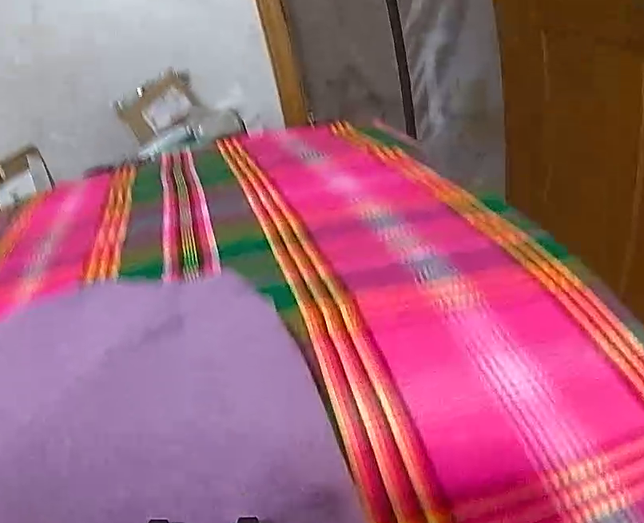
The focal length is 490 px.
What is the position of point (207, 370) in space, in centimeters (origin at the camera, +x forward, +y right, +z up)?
(17.1, -4.1, -3.9)

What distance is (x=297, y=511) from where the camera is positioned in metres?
0.118

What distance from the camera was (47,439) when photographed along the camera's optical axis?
141 millimetres

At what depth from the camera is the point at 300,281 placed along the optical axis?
0.293 metres

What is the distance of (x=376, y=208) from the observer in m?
0.387

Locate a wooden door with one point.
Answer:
[594,85]

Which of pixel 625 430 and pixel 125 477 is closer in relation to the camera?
pixel 125 477

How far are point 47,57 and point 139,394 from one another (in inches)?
59.91

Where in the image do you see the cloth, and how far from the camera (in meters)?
[81,435], 0.141 meters

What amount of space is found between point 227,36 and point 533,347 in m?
1.375

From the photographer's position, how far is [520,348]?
0.225 m

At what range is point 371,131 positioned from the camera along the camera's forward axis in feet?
2.044

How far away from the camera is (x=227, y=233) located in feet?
1.223

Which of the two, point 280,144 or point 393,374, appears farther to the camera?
point 280,144

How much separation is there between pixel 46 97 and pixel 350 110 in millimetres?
1022

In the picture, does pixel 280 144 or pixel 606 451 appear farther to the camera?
pixel 280 144

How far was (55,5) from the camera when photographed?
1205 mm

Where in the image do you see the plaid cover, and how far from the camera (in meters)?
[530, 404], 0.192 meters

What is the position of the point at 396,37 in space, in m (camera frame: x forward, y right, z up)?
(1.653, 0.307, 0.831)

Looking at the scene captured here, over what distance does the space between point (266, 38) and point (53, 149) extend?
0.755m
